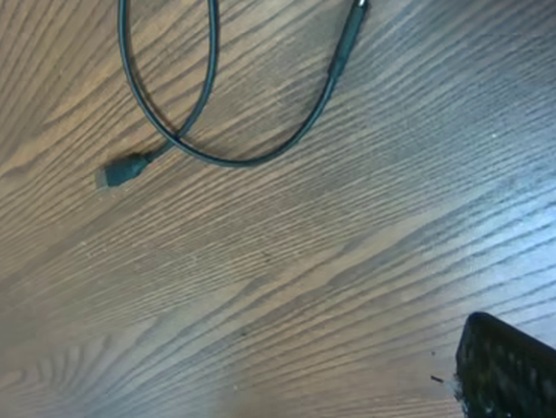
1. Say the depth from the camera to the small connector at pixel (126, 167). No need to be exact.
Looking through the camera, the small connector at pixel (126, 167) is about 12 inches away.
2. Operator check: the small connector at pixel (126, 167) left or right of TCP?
To line up with the small connector at pixel (126, 167), the gripper must shift left.
